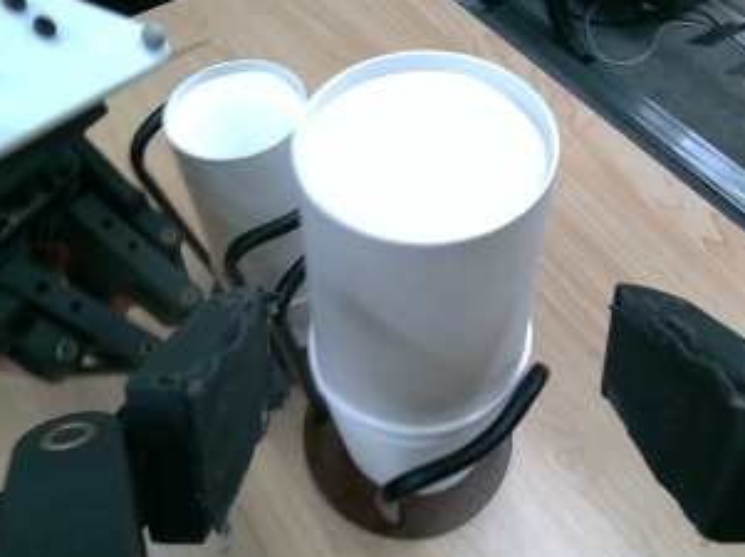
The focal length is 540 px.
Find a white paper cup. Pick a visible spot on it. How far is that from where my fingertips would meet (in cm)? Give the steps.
Where the fingertips would meet: pixel (437, 323), depth ≈ 11.2 cm
White paper cup: pixel (426, 139), depth ≈ 13.4 cm
Ahead = object depth − fingertip depth = 13.4 − 11.2 = 2.2 cm
Right of the fingertips ≈ -0.1 cm
Down from the fingertips ≈ -4.4 cm
Distance = √(ahead² + right² + down²) = √(2.2² + (-0.1)² + (-4.4)²) = 4.9 cm
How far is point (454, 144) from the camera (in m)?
0.133
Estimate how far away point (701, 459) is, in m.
0.072
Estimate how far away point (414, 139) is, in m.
0.134
